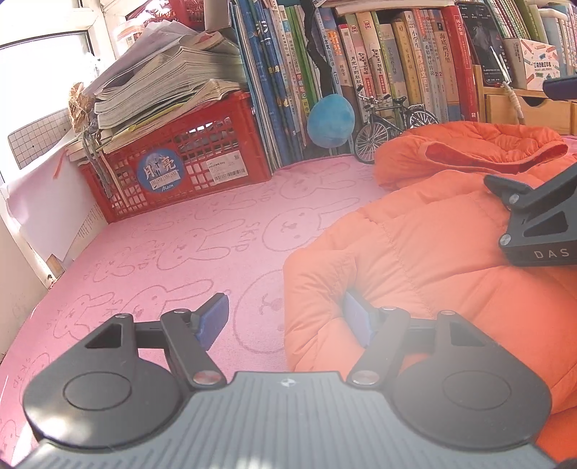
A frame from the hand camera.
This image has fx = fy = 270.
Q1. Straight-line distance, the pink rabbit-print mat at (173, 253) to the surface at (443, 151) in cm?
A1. 29.7

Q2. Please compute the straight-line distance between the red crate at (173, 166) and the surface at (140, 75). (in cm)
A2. 16.5

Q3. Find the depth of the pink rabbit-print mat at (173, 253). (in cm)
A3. 29.1

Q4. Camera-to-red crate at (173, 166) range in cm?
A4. 41.0

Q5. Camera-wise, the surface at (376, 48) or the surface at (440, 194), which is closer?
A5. surface at (440, 194)

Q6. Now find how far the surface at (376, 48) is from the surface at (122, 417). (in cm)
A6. 46.0

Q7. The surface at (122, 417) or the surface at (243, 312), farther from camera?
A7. surface at (243, 312)

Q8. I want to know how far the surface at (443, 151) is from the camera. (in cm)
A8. 19.7

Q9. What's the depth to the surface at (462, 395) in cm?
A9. 4.4

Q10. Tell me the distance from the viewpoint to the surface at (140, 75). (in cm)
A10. 30.1

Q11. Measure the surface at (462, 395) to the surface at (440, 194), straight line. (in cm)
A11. 15.8

